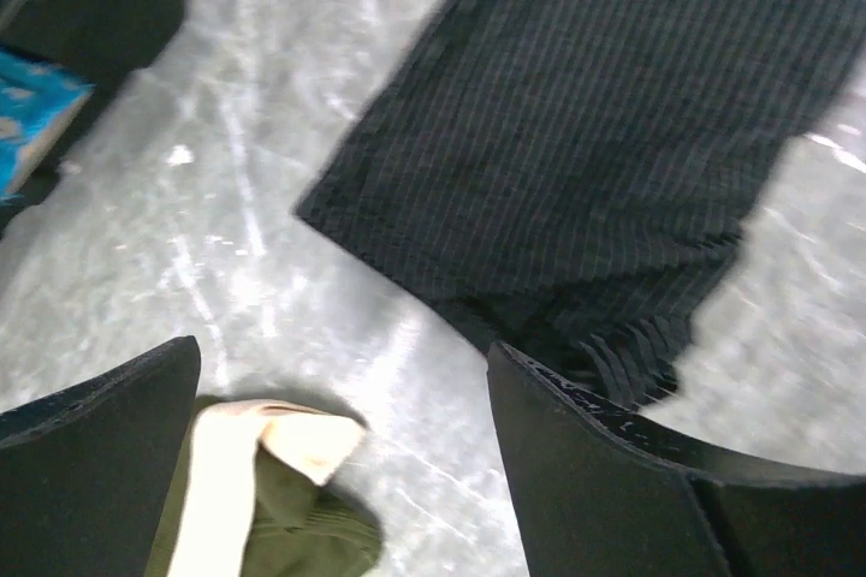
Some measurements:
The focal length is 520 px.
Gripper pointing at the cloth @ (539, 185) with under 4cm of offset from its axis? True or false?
False.
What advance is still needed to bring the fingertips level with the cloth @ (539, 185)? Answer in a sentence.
The forward distance from the fingertips along the gripper's axis to the cloth @ (539, 185) is 103mm.
